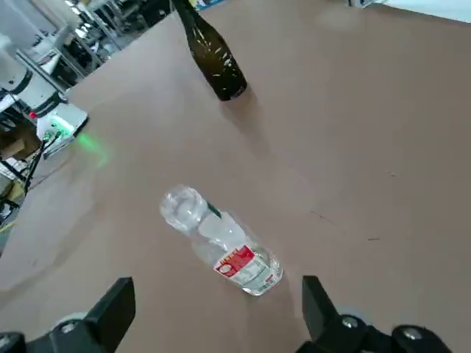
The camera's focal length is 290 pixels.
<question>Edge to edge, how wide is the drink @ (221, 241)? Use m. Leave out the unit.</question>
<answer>0.056</answer>
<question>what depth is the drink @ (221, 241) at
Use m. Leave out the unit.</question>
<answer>0.297</answer>
